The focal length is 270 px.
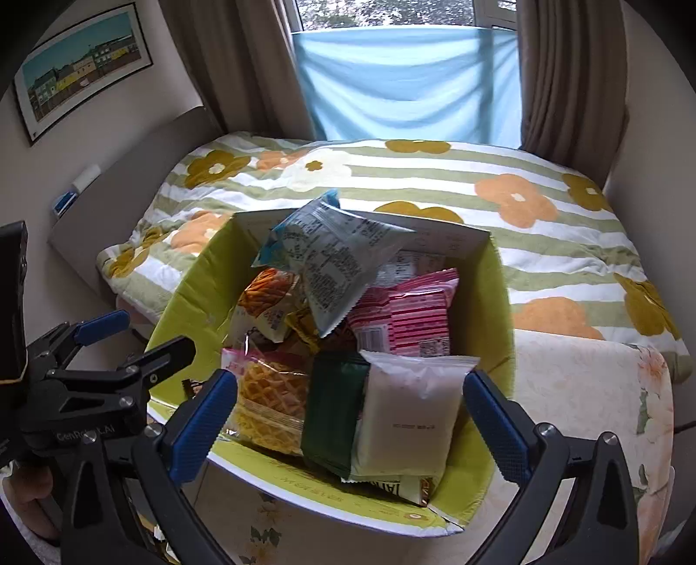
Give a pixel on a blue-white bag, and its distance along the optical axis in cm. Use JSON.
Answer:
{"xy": [334, 261], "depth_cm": 18.7}

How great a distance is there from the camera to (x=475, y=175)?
2.497 feet

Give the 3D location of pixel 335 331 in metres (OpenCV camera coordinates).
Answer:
(-0.011, 0.028, 0.212)

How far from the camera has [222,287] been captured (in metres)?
0.322

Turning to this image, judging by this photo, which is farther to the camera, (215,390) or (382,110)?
(382,110)

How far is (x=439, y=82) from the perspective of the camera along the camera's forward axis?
900 mm

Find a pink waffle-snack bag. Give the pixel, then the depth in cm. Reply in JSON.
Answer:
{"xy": [269, 400], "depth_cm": 20.9}

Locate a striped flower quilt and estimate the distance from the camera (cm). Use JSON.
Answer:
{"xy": [522, 191], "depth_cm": 69.1}

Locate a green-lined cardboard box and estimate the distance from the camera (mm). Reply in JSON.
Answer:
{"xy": [492, 300], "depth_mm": 192}

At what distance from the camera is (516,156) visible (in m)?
0.799

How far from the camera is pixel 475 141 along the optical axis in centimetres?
107.8

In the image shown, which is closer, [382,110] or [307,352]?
[307,352]

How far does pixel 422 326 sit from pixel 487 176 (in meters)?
0.819

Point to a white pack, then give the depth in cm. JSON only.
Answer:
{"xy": [413, 409], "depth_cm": 16.4}

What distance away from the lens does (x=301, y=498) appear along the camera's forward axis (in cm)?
13.2

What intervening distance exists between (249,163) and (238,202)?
29.4 centimetres

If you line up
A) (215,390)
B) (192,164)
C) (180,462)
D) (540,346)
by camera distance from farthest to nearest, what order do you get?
(192,164) → (540,346) → (215,390) → (180,462)

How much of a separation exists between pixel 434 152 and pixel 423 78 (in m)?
0.490

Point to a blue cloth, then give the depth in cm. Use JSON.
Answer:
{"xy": [409, 83], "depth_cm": 94.9}

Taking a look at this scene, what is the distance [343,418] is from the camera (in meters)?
0.178

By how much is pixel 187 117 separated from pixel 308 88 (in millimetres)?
666

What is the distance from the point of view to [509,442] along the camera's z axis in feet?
0.229

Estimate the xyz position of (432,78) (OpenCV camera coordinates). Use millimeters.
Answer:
(394, -1022, 894)
